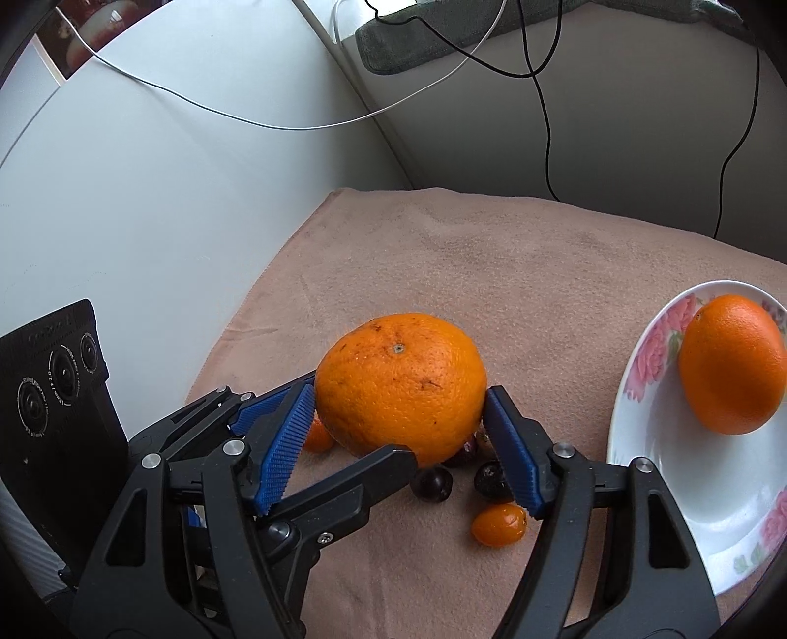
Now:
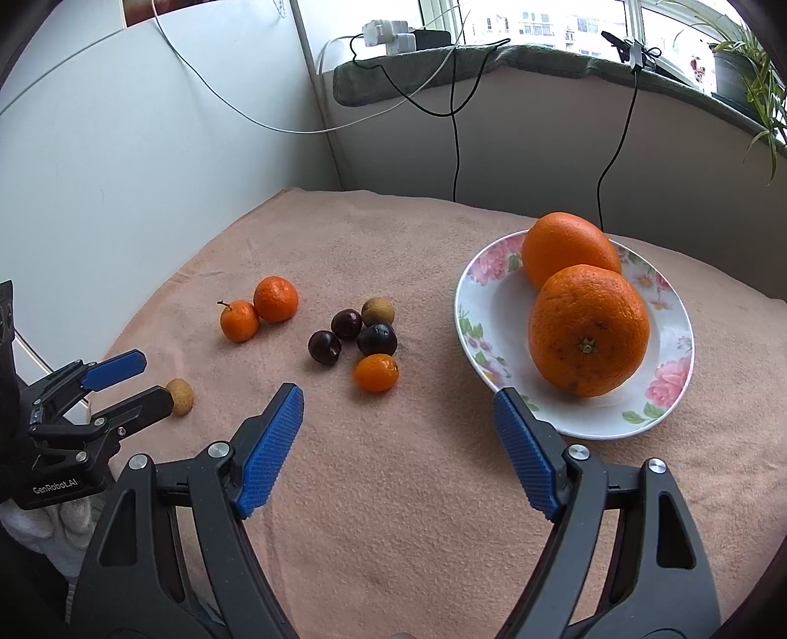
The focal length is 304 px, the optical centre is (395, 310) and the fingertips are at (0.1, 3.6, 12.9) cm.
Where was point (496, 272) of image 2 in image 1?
[654, 370]
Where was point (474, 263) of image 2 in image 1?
[632, 367]
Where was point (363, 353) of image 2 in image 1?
[482, 498]
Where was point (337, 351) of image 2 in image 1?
[449, 489]
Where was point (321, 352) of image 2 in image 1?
[430, 494]
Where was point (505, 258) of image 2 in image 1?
[665, 342]
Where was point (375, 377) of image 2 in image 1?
[499, 533]
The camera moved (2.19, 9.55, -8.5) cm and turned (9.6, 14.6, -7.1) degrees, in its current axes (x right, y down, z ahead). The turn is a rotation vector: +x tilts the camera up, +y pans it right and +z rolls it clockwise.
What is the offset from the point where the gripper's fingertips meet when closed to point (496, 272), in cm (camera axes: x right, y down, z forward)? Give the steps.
Match in image 1: (654, 370)
Lens distortion: too large to triangulate
Depth ≈ 21.9 cm
Right of the camera ≈ 7.6 cm
Down from the camera ≈ -2.9 cm
Offset = (right, down, depth) - fingertips = (7.6, -2.9, 21.9) - (0.1, 3.6, 12.9) = (7.5, -6.5, 9.0) cm
Between the fingers? no
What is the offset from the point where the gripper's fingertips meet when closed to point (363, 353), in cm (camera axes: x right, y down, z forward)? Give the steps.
Match in image 1: (482, 498)
Lens distortion: too large to triangulate
Depth ≈ 20.8 cm
Right of the camera = (x - centre x) · depth / focal length = (363 - 395) · 20.8 / 304 = -2.2 cm
Down from the camera = (y - centre y) · depth / focal length = (353 - 310) · 20.8 / 304 = 2.9 cm
Offset = (right, down, depth) - fingertips = (-2.2, 2.9, 20.8) - (0.1, 3.6, 12.9) = (-2.3, -0.7, 7.9) cm
Between the fingers? no
